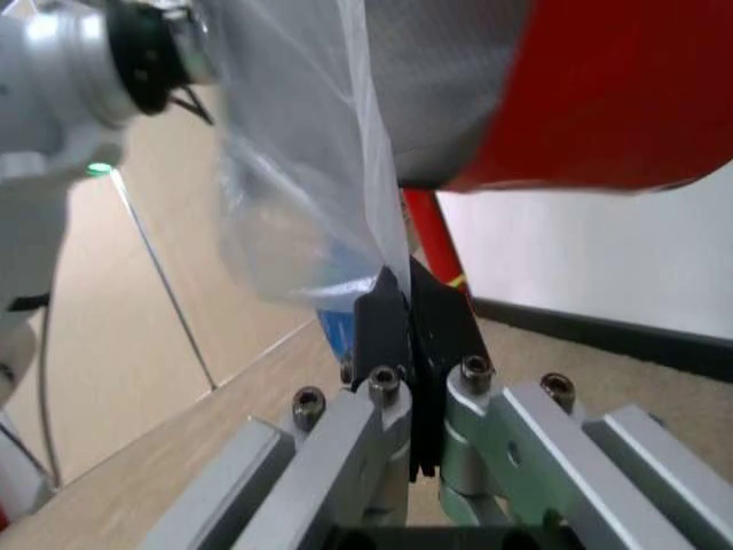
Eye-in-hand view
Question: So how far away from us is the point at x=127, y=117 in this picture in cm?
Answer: 29.3

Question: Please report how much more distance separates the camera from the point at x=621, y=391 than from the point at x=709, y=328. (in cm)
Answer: 8.9

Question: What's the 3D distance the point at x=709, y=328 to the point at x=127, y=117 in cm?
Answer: 69.5

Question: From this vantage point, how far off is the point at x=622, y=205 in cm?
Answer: 53.4

